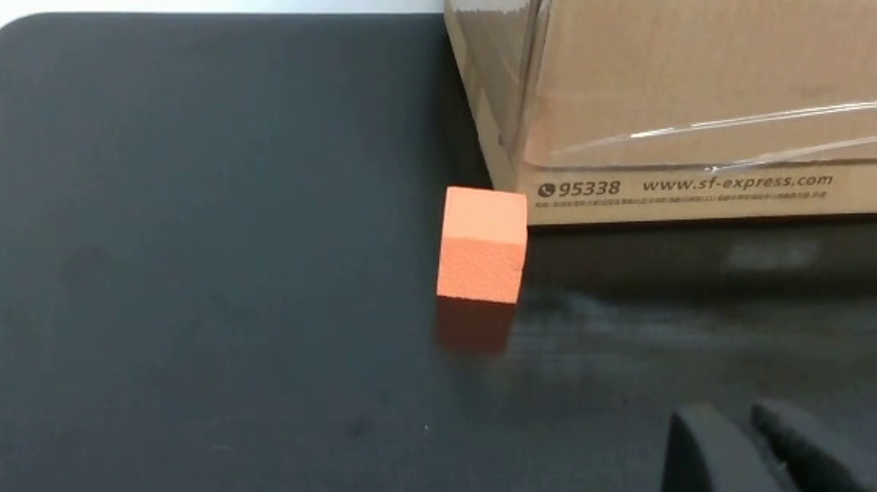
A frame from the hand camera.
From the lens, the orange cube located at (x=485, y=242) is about 40.9 centimetres away.
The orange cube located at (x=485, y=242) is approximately 3.6 centimetres in width.
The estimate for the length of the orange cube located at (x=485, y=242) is 5.1 centimetres.
